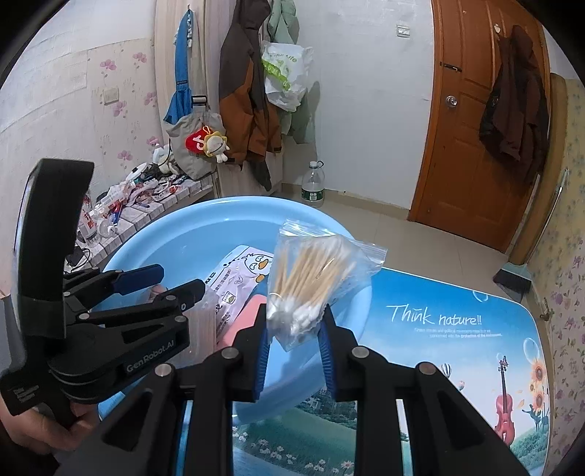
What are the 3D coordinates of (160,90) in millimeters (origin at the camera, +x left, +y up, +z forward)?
(738, 891, 838)

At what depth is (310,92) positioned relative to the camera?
1.23 meters

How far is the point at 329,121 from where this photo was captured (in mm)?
1317

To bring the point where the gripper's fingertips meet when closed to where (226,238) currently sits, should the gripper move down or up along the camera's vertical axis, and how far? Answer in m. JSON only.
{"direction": "up", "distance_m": 0.053}

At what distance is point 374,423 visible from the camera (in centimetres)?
4.3

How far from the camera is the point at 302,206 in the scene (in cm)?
26.3

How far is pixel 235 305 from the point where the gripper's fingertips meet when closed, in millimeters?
116

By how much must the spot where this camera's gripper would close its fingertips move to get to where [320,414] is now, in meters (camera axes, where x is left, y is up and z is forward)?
(-0.024, -0.112, 0.034)

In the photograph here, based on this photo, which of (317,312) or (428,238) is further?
(428,238)

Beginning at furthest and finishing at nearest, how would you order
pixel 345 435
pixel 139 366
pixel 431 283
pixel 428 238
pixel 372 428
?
pixel 428 238
pixel 431 283
pixel 345 435
pixel 139 366
pixel 372 428

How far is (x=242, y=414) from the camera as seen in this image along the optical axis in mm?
93

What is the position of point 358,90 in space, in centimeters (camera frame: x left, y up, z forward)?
(-41.2, 100.8, 110.4)

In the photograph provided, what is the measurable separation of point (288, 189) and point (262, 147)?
2.524ft

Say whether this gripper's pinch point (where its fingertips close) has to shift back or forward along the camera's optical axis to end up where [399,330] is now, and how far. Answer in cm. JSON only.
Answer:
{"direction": "forward", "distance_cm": 10.4}

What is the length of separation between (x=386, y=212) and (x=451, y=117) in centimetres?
84.4

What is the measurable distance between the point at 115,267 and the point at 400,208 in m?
1.63

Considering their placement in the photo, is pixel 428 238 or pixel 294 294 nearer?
pixel 294 294

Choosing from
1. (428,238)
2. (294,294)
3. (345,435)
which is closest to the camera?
(294,294)

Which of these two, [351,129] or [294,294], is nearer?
[294,294]

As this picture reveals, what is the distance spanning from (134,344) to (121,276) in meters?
0.10

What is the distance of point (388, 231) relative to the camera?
4.491ft

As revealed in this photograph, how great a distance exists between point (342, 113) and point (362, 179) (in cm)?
48.4

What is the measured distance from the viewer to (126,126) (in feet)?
2.62

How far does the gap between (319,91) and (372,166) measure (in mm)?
626

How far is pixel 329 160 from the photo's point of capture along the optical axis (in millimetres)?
1495

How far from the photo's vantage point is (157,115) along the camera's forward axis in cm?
94.3

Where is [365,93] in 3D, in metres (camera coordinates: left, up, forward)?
(-0.455, 0.988, 1.094)
